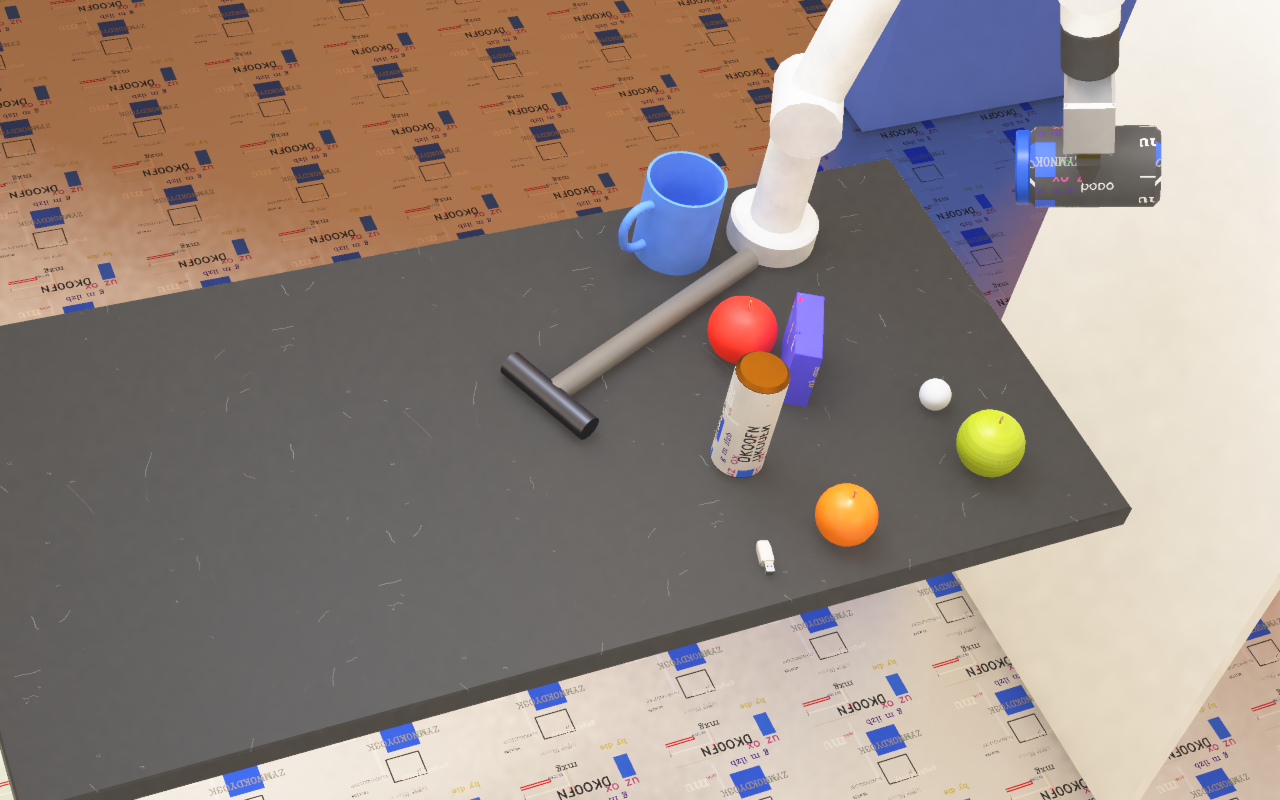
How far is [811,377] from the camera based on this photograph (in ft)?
6.81

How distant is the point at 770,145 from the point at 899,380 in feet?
0.91

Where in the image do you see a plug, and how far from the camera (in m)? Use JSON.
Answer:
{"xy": [765, 556], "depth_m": 1.961}

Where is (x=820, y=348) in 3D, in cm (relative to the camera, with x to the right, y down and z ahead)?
(17.9, -5.1, 206.1)

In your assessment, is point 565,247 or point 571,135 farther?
point 571,135

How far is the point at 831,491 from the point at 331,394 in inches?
19.35

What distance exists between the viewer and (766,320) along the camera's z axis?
2.10 m

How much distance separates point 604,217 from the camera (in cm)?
224.3

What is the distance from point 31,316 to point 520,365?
1271 mm

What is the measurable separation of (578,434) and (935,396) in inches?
14.66

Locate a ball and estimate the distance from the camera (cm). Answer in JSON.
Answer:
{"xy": [935, 394], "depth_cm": 211.1}

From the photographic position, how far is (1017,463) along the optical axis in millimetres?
2062

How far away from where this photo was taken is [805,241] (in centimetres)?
222.0

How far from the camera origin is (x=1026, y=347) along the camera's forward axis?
2725mm

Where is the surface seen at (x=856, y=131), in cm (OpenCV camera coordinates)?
(37.7, -46.8, 362.9)

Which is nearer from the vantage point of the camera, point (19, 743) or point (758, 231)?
point (19, 743)

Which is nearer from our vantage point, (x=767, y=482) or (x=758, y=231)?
(x=767, y=482)

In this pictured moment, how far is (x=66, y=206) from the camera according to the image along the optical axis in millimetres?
3209

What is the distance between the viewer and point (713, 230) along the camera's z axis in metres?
2.18
